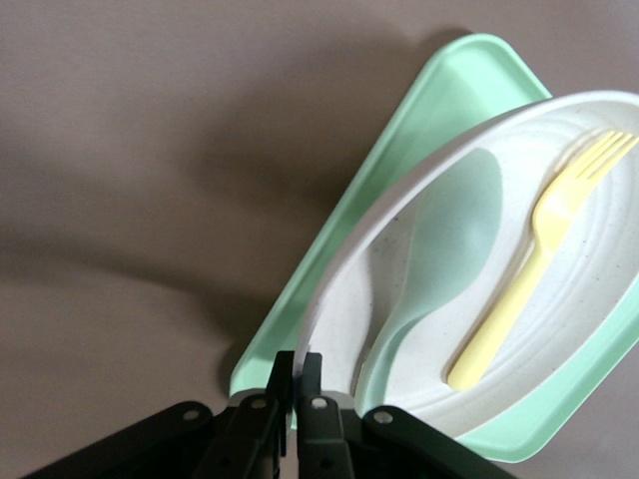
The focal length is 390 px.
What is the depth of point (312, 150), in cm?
19.9
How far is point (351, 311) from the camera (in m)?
0.158
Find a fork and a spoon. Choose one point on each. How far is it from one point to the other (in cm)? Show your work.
Fork: at (560, 202), depth: about 16.6 cm
Spoon: at (455, 229), depth: about 14.7 cm
Difference across the image: about 5.4 cm
Depth difference = 16.6 - 14.7 = 1.9 cm
Distance = sqrt(difference across the image^2 + depth difference^2) = sqrt(5.4^2 + 1.9^2) = 5.7 cm
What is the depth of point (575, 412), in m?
0.434
